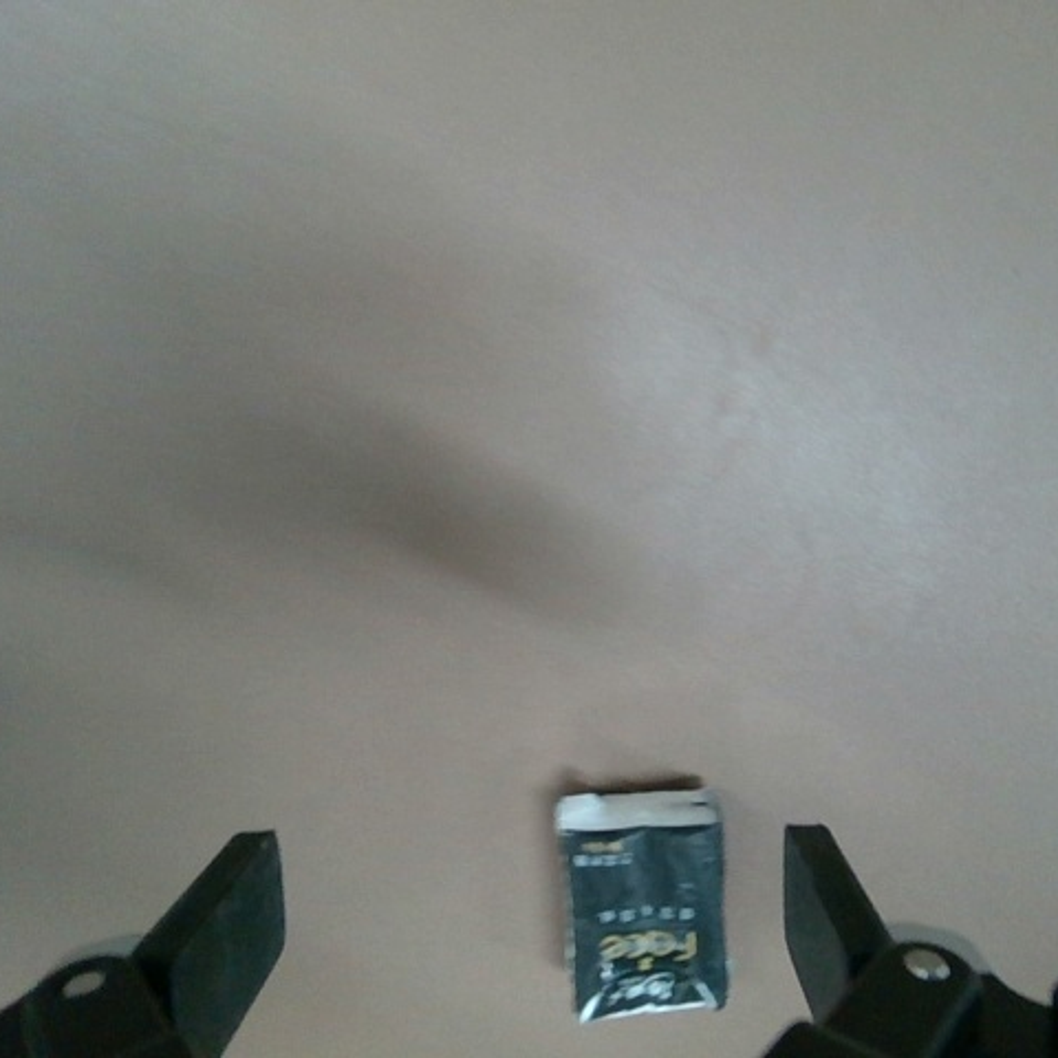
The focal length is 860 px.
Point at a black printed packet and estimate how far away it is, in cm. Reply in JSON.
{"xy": [640, 909], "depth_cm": 26.4}
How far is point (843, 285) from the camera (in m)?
0.255
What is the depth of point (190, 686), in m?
0.269
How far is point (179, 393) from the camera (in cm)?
24.9
